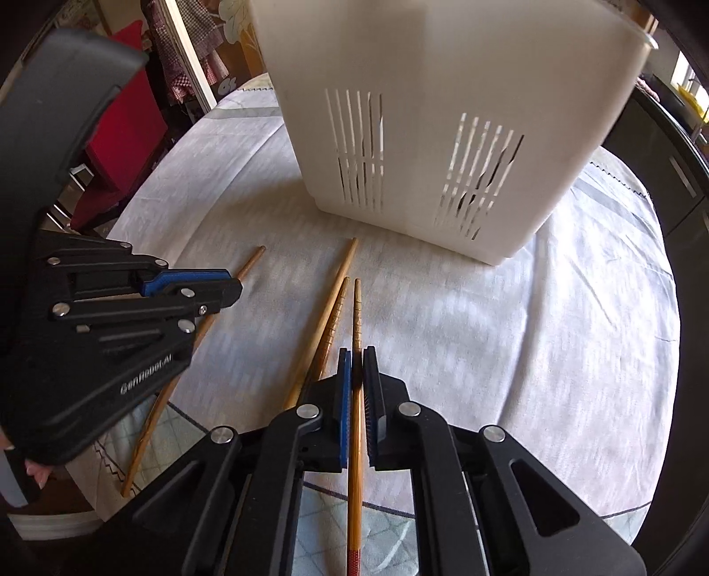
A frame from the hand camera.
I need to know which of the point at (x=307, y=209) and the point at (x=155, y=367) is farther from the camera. The point at (x=307, y=209).
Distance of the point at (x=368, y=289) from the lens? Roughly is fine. 156 millimetres.
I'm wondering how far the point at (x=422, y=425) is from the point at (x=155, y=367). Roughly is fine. 85 millimetres.
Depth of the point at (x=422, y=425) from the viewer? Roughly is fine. 67 millimetres.
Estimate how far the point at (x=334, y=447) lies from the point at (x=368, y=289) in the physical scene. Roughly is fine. 101 millimetres.
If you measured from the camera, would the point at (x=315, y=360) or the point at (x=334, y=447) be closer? The point at (x=334, y=447).
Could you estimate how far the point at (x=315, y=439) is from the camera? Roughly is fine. 69 millimetres.
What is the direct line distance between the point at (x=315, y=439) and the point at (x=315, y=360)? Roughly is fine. 70 millimetres.
